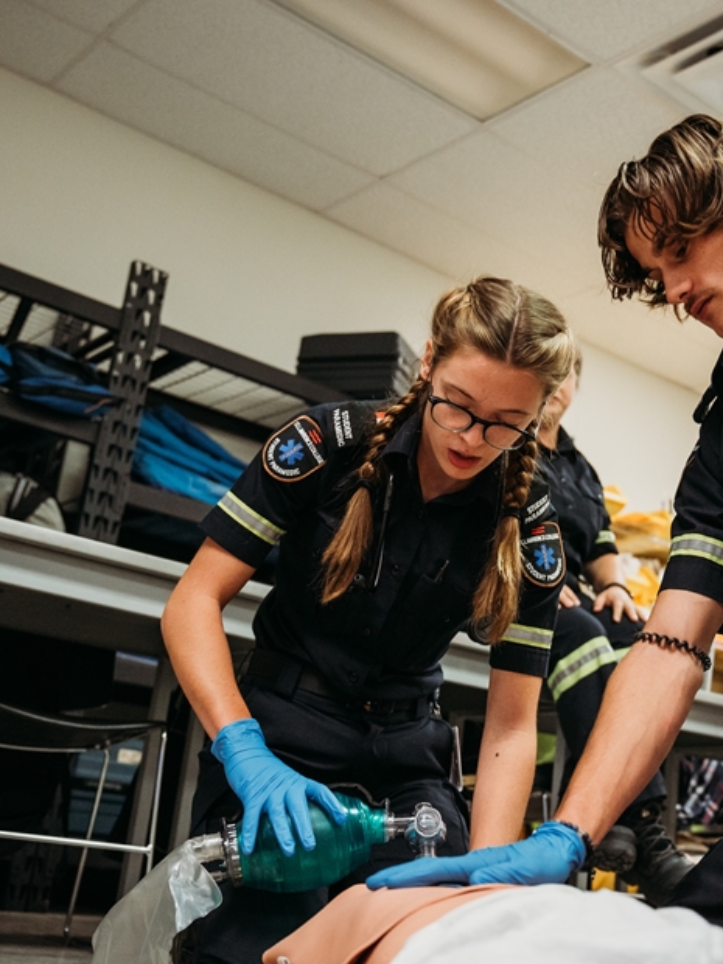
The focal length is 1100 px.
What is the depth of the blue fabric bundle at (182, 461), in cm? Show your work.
Edges: (140, 418), (232, 485)
Real size ≈ 34.7 cm
Apparent size = √((232 - 140)² + (485 - 418)²) = 114 px
Depth = focal length × real size / apparent size = 1100 × 34.7 / 114 = 334.8 cm
